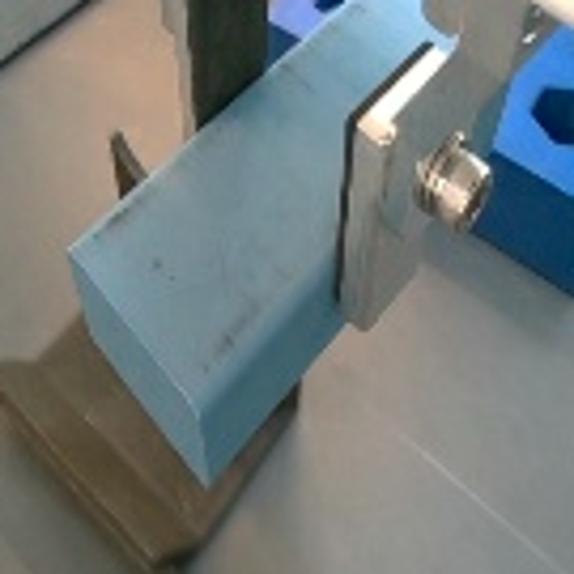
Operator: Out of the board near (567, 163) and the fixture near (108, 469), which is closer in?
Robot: Looks like the fixture.
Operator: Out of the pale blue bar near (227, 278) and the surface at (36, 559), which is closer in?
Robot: Looks like the pale blue bar near (227, 278).
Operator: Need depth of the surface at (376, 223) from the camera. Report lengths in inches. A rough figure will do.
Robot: About 4 in.
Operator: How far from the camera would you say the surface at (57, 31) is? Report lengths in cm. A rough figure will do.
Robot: Looks like 50 cm.
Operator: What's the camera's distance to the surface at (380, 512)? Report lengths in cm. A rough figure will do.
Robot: I'd estimate 32 cm.
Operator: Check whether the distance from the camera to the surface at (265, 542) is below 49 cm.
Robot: Yes.
